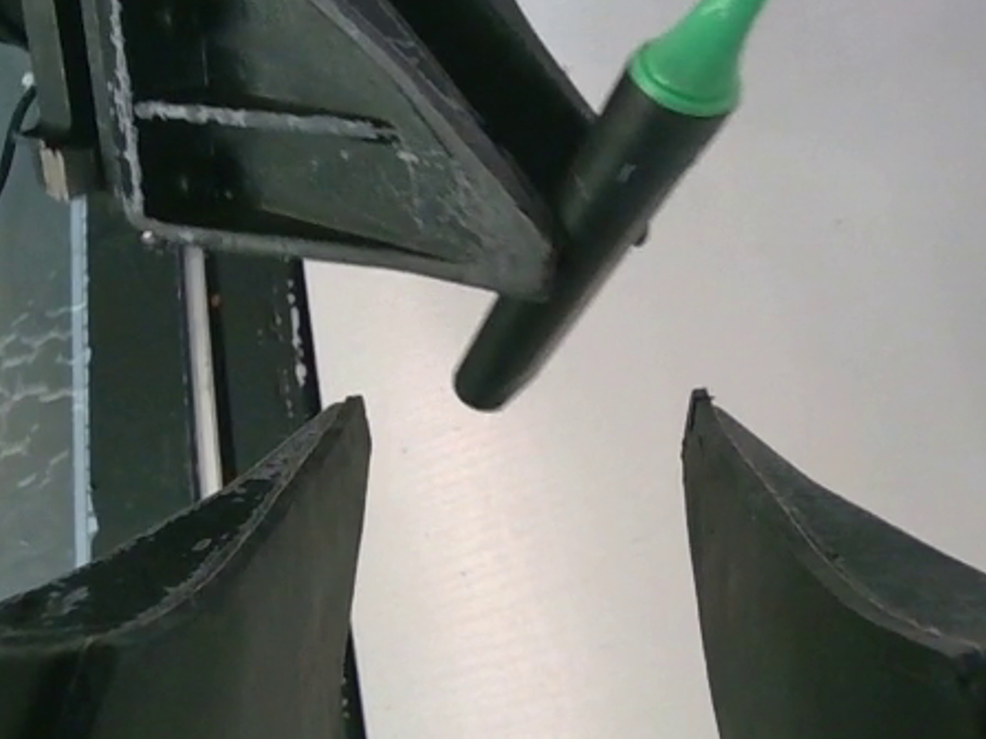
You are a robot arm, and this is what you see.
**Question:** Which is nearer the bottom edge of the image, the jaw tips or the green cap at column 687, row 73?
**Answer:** The jaw tips are closer to the bottom edge than the green cap at column 687, row 73.

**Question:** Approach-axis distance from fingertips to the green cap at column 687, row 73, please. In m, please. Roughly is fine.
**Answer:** 0.03m in the pointing direction.

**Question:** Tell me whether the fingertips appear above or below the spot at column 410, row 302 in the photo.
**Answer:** In the photo, the fingertips are below the spot at column 410, row 302.

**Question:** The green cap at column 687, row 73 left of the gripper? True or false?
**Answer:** false

